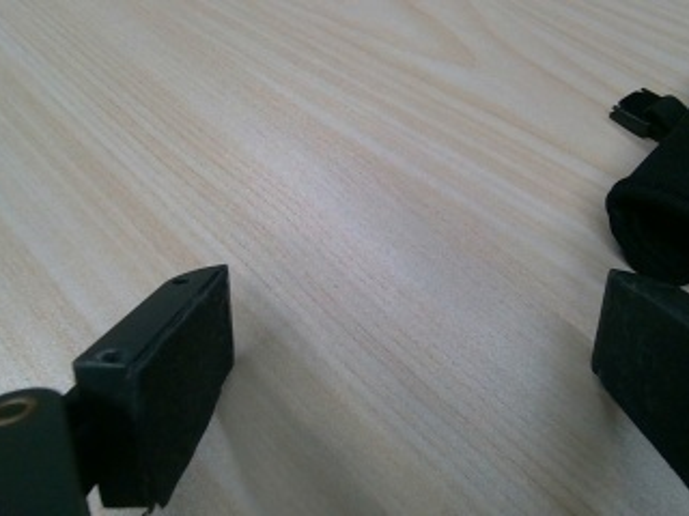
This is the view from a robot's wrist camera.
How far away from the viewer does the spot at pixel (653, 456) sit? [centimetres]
9.0 cm from the camera.
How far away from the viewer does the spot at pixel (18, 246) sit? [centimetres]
12.1 cm from the camera.
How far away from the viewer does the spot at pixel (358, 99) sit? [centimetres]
14.1 cm from the camera.
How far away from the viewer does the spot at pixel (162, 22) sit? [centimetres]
16.3 cm from the camera.
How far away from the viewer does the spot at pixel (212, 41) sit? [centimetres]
15.7 cm from the camera.
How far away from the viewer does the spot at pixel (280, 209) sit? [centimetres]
12.3 cm from the camera.
